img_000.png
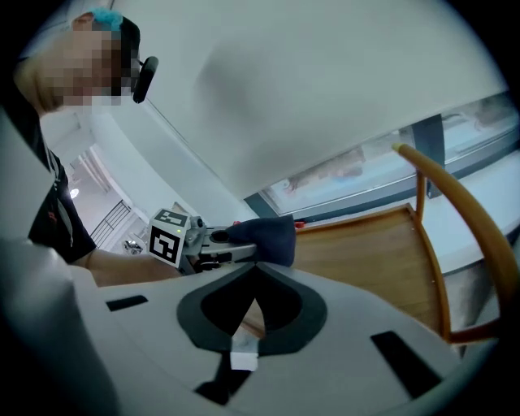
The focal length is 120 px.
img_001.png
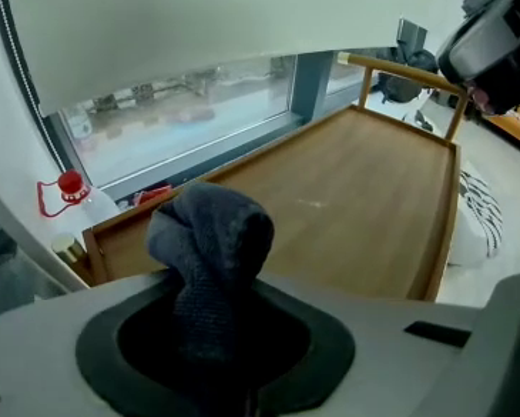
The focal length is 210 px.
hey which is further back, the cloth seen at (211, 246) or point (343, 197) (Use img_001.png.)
point (343, 197)

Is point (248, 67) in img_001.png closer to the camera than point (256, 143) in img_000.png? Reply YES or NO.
NO

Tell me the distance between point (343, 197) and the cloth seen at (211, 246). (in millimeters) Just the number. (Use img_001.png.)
266

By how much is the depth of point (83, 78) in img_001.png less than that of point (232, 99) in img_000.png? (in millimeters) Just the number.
121

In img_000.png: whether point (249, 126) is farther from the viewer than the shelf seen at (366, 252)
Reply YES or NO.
YES

